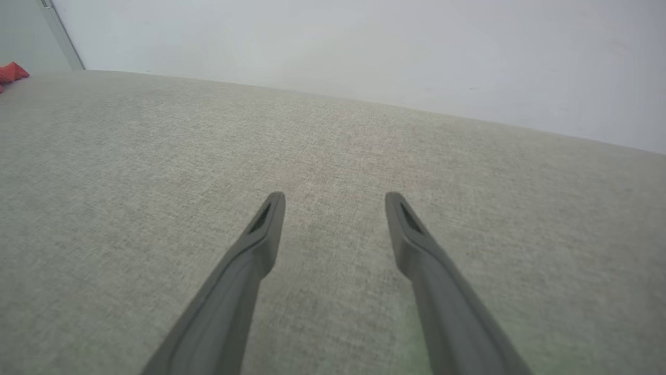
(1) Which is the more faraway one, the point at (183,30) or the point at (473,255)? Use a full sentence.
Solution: Of the point at (183,30) and the point at (473,255), the one with the larger depth is the point at (183,30).
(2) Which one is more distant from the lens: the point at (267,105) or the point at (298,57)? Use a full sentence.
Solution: Between the point at (267,105) and the point at (298,57), the object deeper in the scene is the point at (298,57).
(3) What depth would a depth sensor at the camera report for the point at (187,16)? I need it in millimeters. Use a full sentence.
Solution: The distance between the lens and the point at (187,16) is 515 millimeters.
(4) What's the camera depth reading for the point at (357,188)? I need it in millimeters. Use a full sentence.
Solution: In camera coordinates, the point at (357,188) has a depth of 148 millimeters.
